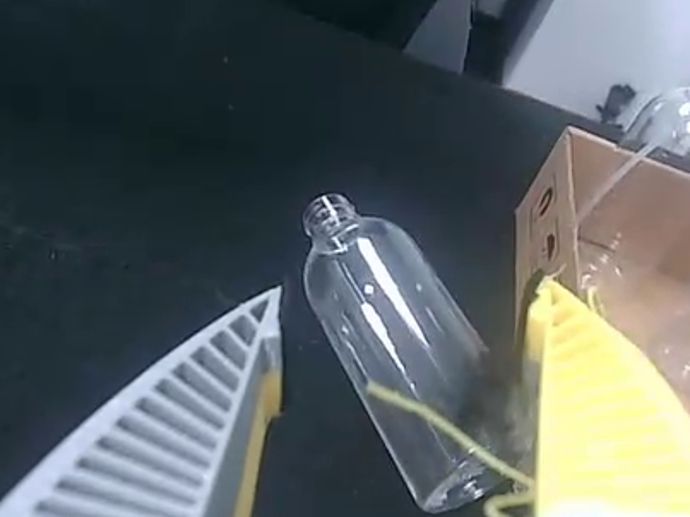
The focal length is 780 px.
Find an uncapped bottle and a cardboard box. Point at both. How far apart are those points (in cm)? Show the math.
Uncapped bottle: pixel (398, 365), depth ≈ 22.8 cm
Cardboard box: pixel (550, 238), depth ≈ 30.0 cm
Gap in the image plane ≈ 6.9 cm
Depth gap = 30.0 − 22.8 = 7.2 cm
Straight-line distance = √(gap in the image plane² + depth gap²) = √(6.9² + 7.2²) = 10.0 cm
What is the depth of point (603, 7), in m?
1.769
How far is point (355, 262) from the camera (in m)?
0.250
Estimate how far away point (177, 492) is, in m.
0.087
